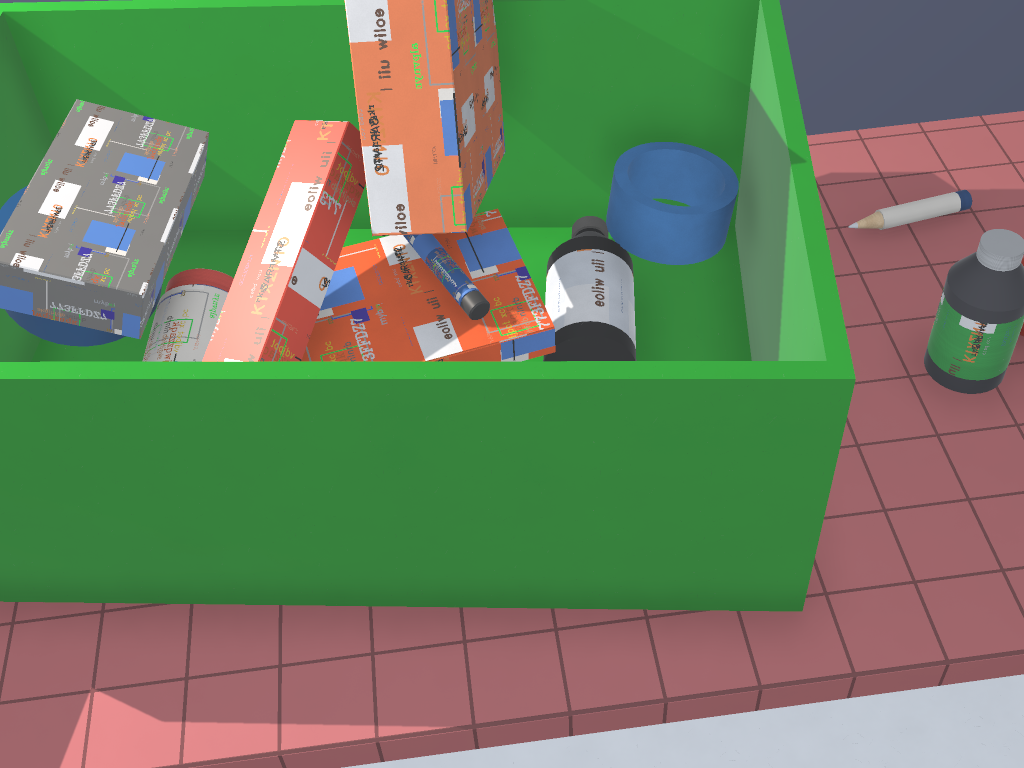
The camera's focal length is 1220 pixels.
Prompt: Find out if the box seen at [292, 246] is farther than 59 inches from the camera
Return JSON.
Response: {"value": false}

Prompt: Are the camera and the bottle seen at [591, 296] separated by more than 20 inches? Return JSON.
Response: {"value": true}

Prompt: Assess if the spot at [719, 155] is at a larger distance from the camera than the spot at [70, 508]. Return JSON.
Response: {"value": true}

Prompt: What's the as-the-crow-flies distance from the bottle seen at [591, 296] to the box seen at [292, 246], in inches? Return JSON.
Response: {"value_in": 9.9}

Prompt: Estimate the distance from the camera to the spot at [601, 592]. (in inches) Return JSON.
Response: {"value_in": 31.0}

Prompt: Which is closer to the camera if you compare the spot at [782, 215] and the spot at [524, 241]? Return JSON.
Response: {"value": "spot at [782, 215]"}

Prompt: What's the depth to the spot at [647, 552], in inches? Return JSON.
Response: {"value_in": 29.6}

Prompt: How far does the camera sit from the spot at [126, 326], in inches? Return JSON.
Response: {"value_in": 29.9}

